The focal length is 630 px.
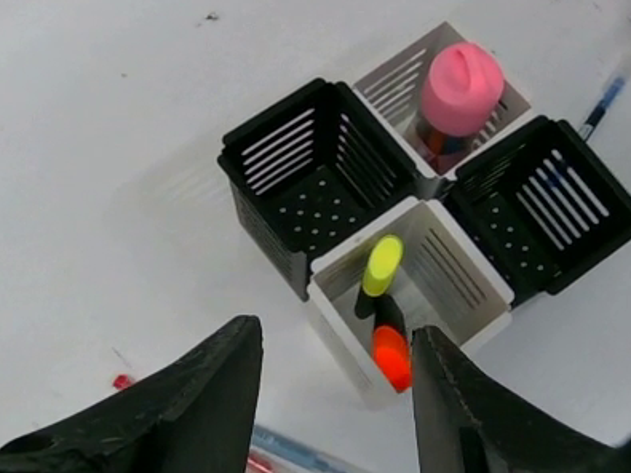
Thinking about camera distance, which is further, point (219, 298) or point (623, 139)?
point (623, 139)

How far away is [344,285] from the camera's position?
382 millimetres

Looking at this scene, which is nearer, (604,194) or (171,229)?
(604,194)

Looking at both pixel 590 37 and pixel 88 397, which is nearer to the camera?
pixel 88 397

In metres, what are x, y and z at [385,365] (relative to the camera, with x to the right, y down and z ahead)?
(0.037, 0.067, 0.323)

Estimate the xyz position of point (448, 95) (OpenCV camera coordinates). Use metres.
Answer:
(0.071, -0.076, 0.336)

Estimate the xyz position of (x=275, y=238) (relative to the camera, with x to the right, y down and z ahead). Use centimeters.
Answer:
(-2.1, 0.1, 33.5)

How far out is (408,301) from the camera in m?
0.422

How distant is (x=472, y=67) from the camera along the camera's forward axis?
1.082 ft

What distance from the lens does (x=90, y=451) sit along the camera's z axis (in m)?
0.072

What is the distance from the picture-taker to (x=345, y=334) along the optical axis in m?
0.310

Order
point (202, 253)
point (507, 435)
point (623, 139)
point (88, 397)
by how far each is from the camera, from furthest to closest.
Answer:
point (623, 139)
point (202, 253)
point (88, 397)
point (507, 435)

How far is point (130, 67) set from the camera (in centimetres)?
47.9

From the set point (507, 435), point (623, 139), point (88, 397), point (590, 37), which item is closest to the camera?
point (507, 435)

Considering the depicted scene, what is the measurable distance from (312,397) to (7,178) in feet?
0.848

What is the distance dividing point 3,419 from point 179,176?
19.2 cm

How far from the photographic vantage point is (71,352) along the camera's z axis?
1.340ft

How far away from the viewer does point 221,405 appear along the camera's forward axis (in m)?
0.110

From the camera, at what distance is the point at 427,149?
0.387m

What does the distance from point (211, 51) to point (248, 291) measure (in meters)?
0.190

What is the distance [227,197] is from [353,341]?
17.8 cm

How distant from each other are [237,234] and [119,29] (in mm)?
189

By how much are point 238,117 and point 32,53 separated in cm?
16.0
